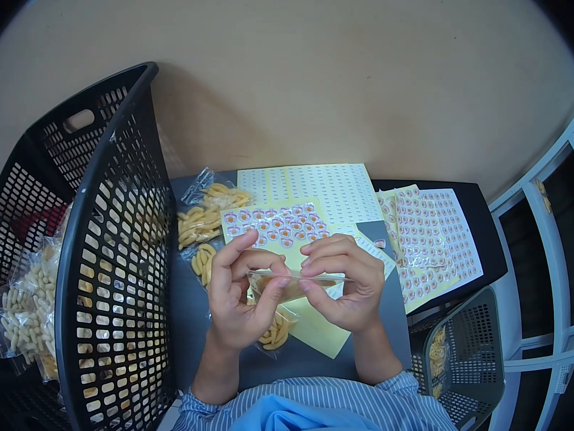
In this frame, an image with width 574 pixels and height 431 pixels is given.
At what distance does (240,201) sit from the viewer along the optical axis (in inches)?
17.76

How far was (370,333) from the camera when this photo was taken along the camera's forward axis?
0.673 ft

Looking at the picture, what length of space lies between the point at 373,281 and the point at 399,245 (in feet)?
1.34

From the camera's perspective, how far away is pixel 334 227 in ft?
1.50

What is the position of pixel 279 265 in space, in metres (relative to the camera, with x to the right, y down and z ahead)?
(-0.006, 0.040, 0.177)

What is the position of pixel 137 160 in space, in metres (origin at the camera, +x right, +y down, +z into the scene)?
(-0.185, -0.071, 0.223)

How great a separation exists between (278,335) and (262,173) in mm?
352

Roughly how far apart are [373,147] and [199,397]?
639mm

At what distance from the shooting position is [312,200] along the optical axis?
1.604ft

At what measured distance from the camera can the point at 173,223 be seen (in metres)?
0.42

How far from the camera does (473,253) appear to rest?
1.746 feet

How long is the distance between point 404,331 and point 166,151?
0.63 metres

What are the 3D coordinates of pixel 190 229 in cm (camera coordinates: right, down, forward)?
(-19.0, 2.6, 40.6)

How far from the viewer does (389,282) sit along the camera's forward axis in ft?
1.35

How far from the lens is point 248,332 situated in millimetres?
177

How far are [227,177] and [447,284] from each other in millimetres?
650

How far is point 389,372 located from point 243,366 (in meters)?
0.25

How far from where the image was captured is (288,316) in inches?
13.99
